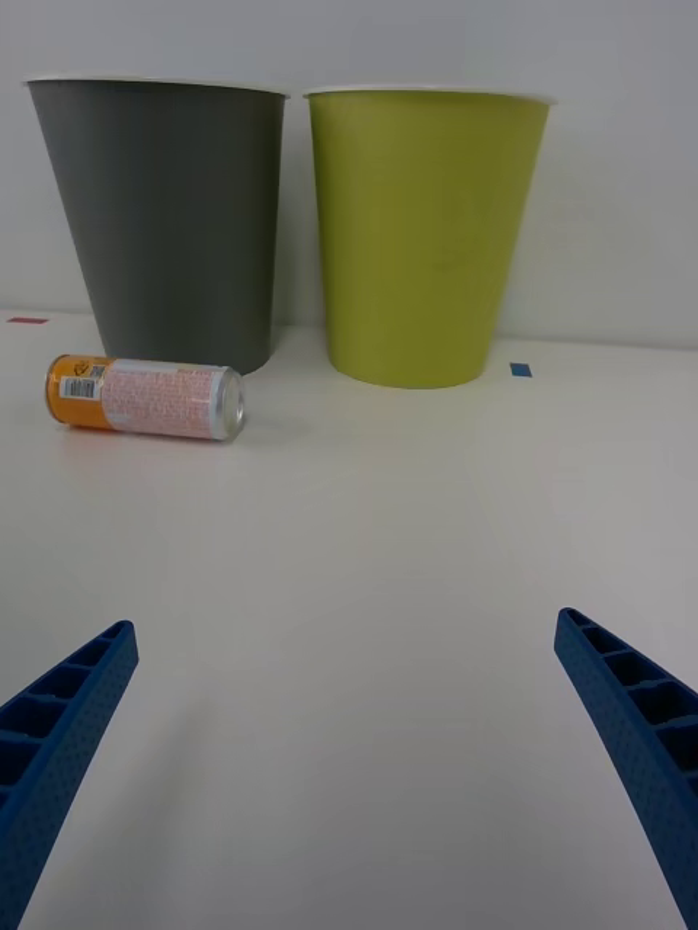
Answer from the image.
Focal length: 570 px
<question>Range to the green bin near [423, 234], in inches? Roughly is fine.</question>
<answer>17</answer>
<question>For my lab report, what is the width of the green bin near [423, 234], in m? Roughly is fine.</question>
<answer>0.17</answer>
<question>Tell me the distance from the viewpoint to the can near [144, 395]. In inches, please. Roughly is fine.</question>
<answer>15</answer>
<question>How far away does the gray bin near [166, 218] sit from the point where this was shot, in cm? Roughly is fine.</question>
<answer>43</answer>
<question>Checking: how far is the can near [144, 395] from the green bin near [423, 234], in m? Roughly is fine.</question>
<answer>0.24</answer>
